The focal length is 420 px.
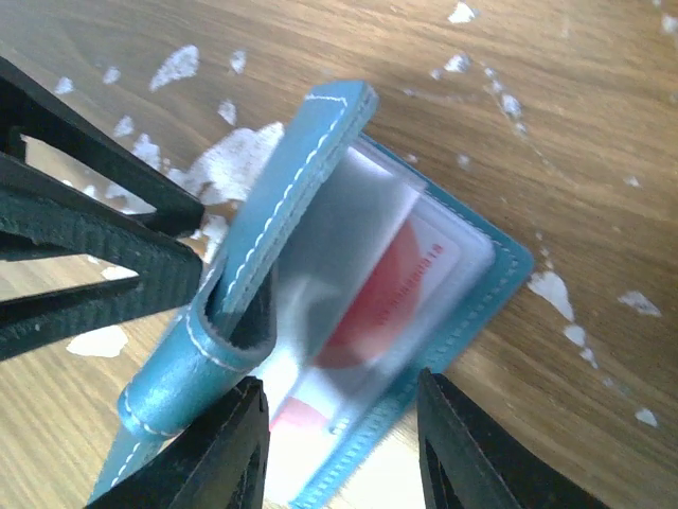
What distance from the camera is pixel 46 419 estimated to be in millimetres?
190

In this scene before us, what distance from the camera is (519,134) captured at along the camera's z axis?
112mm

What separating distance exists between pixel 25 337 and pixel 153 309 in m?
0.028

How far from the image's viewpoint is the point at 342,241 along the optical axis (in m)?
0.123

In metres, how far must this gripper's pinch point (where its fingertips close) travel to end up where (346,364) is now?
0.029

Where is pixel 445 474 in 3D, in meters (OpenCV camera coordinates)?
(0.021, 0.043, 0.082)

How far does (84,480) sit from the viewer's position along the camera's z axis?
0.177 metres

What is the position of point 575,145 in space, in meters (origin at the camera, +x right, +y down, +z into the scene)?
(0.061, -0.029, 0.106)

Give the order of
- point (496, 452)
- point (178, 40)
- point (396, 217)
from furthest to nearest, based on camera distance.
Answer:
point (178, 40) → point (396, 217) → point (496, 452)

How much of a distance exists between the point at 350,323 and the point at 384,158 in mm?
51

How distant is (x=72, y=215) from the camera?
9.0cm

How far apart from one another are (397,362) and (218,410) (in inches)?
2.35

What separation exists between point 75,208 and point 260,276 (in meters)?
0.044

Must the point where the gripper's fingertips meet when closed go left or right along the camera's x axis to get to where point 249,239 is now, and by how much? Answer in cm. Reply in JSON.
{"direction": "left", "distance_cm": 2.0}

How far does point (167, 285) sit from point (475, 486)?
0.085m

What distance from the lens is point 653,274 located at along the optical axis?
0.098m

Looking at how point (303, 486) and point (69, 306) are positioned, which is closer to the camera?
point (69, 306)

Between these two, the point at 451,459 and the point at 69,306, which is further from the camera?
the point at 69,306

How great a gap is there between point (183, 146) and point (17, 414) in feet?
0.514

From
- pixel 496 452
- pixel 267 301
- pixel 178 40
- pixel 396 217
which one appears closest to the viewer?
pixel 496 452

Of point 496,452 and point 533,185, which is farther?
point 533,185

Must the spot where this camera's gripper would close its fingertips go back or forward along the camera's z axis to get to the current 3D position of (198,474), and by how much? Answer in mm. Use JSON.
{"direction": "back", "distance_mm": 37}

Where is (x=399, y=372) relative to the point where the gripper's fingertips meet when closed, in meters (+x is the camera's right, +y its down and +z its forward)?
(0.017, 0.001, 0.024)

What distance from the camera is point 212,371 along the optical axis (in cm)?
7.4

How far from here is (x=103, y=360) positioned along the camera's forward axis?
17.6cm

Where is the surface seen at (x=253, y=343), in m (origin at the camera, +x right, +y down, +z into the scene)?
(-0.018, 0.018, 0.085)

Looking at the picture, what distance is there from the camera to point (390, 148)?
5.02 inches
